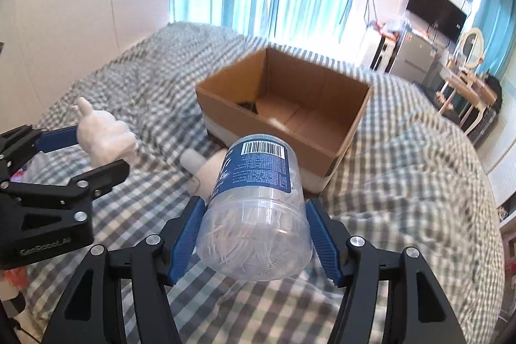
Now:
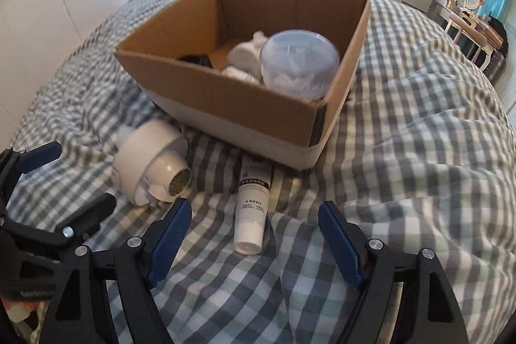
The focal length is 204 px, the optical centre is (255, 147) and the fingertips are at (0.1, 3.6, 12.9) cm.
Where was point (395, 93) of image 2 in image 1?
[377, 153]
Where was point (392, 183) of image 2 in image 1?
[367, 204]
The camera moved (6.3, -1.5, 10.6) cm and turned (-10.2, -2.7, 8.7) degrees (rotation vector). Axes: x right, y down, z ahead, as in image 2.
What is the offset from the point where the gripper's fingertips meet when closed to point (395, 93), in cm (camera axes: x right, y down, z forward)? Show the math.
Match in image 1: (377, 153)
Lens distortion: too large to triangulate
Estimated depth ~ 18.3 cm
Right of the camera ~ 15.6 cm
Down from the camera ~ -6.1 cm
From the fingertips = (right, down, depth) - fingertips = (15.6, -6.1, 18.3) - (0.1, 3.6, 12.9) = (15.5, -9.7, 5.4) cm
Between the fingers? no
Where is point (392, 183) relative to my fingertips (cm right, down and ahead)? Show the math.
Match in image 1: (367, 204)
Lens distortion: too large to triangulate
Estimated depth ~ 11.7 cm
Right of the camera ~ 9.5 cm
Down from the camera ~ 2.5 cm
From the fingertips = (right, down, depth) - fingertips = (9.5, 2.5, 11.7) - (0.1, 3.6, 12.9) = (9.4, -1.1, -1.2) cm
Between the fingers? no
